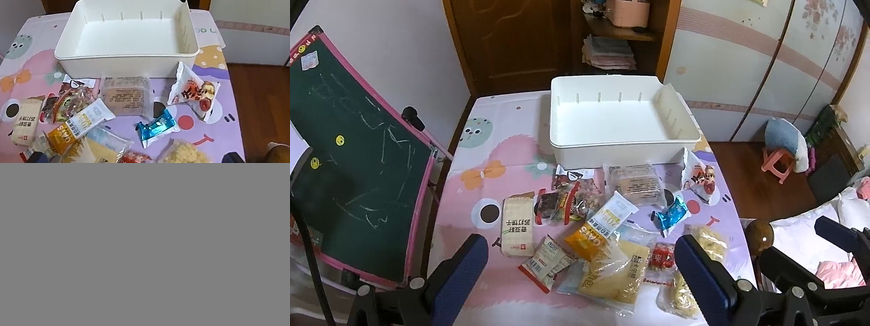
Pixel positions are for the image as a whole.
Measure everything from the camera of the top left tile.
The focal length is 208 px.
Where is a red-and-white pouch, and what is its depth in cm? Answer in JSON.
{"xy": [193, 90], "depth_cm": 39.0}
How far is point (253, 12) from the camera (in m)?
0.971
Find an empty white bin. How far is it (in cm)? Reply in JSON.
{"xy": [120, 63], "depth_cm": 43.4}
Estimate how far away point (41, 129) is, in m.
0.426
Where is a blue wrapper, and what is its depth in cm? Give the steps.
Position in the image: (156, 126)
Endpoints: (138, 137), (174, 118)
Apparent size = √((174 - 138)² + (137 - 118)²) = 41 px
Actual size ≈ 7.9 cm
Depth = focal length · actual size / apparent size = 208 · 7.9 / 41 = 40.1 cm
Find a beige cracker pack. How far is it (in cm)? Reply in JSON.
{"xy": [25, 119], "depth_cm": 42.9}
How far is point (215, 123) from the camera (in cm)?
40.6
